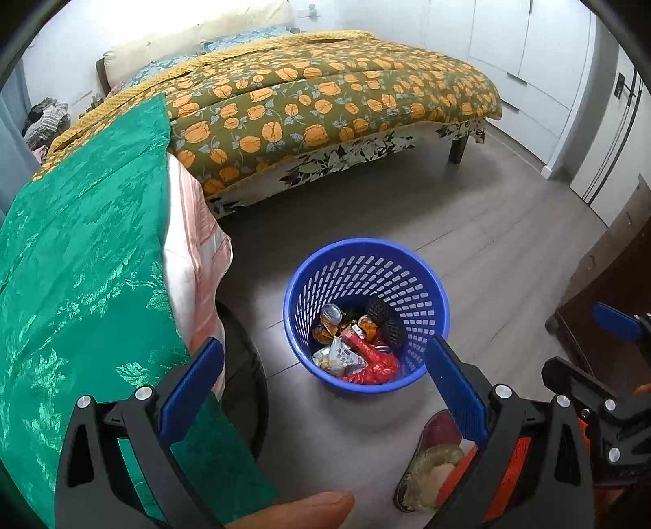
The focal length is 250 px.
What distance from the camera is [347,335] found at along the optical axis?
51.7 centimetres

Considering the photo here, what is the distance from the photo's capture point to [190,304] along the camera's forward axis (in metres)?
0.144

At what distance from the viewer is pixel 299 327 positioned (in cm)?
42.3

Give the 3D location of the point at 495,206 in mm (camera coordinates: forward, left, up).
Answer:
(836, -710, 276)

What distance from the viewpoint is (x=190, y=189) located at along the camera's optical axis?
0.205 meters

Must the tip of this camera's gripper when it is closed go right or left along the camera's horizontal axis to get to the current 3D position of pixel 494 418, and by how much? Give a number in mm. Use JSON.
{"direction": "right", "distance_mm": 53}

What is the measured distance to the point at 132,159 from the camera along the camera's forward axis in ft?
0.812

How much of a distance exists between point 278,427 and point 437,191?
3.097ft

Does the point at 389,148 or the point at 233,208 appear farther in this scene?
the point at 389,148

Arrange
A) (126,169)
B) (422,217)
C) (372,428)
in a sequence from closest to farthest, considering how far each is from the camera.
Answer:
(126,169)
(372,428)
(422,217)

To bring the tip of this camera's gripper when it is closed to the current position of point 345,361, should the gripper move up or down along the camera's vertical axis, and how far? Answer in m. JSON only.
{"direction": "down", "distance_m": 0.142}

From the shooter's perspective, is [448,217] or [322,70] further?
[448,217]

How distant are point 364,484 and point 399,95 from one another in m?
0.925

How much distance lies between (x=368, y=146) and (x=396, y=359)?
0.574 m

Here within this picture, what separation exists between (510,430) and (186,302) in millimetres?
172

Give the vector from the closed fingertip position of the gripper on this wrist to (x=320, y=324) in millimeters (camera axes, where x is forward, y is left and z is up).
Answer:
(400, 10, -78)

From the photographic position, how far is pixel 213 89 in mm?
385

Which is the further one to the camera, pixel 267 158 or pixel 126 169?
pixel 267 158

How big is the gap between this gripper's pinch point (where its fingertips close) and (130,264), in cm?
14.2

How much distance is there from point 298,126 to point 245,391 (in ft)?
1.898

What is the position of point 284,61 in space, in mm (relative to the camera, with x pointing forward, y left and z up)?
(505, 115, 591)

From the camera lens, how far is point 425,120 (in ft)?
1.812

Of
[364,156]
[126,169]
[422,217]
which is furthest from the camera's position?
[422,217]

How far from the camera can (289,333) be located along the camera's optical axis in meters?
0.336

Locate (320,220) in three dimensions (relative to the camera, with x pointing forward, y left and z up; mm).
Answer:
(785, 14, 166)

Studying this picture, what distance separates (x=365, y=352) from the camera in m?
0.497

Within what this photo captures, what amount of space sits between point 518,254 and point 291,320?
0.842m
